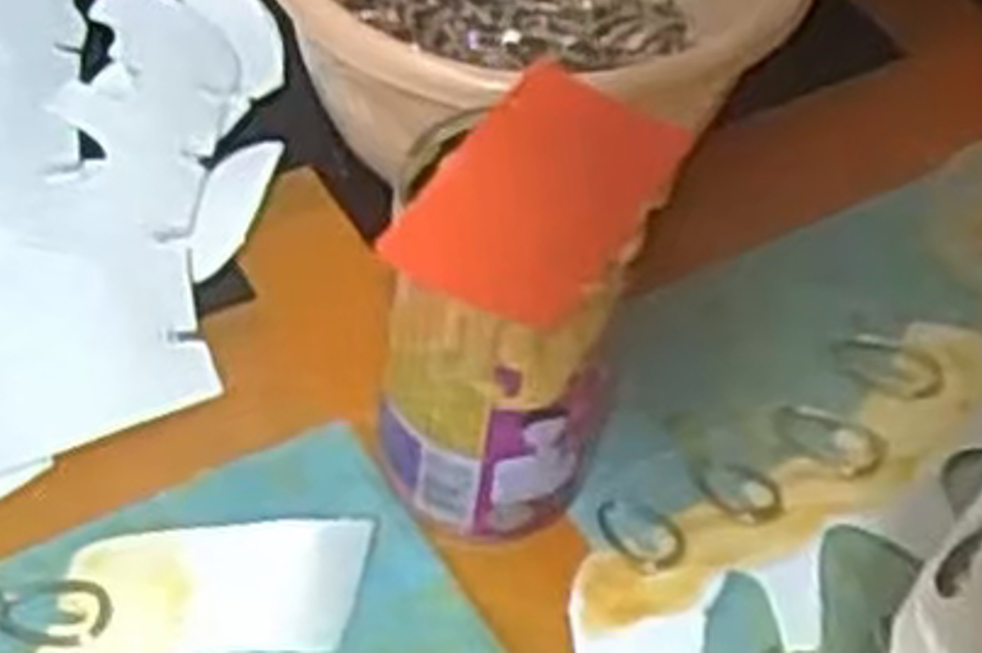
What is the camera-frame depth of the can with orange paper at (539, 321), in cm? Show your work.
Opposite edges: (575, 75), (426, 521)
Real span across the line of sight ≈ 13.1 cm
Apparent span = √((575 − 426)² + (521 − 75)²) = 470 px
Focal length ≈ 1860 px
Depth = focal length × real span ÷ apparent span = 1860 × 13.1 ÷ 470 = 51.8 cm
